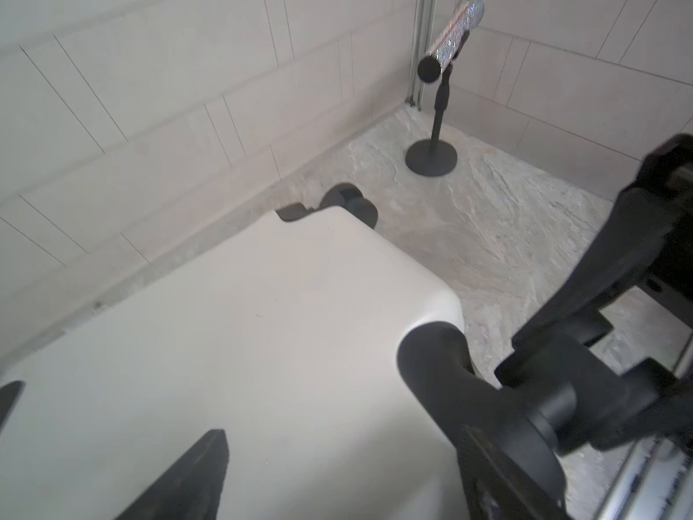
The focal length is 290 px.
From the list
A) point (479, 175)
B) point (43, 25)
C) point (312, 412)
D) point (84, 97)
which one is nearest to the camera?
point (312, 412)

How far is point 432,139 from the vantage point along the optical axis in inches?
25.23

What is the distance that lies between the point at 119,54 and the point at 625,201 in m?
0.58

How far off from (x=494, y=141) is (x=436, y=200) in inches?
9.92

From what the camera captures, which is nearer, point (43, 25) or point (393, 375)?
point (393, 375)

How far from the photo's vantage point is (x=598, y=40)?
0.50 meters

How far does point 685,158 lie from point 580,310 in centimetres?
7.4

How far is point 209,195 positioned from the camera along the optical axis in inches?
24.27

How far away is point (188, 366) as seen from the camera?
16.6cm

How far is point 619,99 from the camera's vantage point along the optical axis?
1.689ft

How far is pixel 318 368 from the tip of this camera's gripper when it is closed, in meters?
0.06

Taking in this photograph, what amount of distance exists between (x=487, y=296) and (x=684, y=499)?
0.29 metres

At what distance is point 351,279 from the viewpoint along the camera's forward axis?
186 millimetres

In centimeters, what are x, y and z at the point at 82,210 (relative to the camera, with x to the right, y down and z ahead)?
(-44.0, -7.7, 48.6)

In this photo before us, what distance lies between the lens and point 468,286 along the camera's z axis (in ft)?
1.58

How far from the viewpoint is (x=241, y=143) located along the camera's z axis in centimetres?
60.4

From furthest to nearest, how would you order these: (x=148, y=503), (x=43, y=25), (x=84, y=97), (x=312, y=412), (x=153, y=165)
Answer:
(x=153, y=165) → (x=84, y=97) → (x=43, y=25) → (x=312, y=412) → (x=148, y=503)

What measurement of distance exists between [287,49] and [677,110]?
66.3 cm

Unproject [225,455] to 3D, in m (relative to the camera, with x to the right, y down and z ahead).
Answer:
(-0.039, 0.059, 0.092)

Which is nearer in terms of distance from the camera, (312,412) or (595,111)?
(312,412)

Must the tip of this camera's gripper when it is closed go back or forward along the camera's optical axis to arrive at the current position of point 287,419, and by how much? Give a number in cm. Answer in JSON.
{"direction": "forward", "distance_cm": 4.9}

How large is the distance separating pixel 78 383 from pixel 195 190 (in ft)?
1.61

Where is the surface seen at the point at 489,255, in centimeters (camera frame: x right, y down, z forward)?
(25.1, -0.6, 51.0)

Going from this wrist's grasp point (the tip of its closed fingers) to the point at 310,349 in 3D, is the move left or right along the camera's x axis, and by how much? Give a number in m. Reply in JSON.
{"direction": "left", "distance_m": 0.020}

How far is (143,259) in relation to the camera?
0.58 meters

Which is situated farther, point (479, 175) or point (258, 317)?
point (479, 175)

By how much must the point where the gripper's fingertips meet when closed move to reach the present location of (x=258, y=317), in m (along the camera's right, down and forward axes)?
(-0.054, -0.020, 0.085)
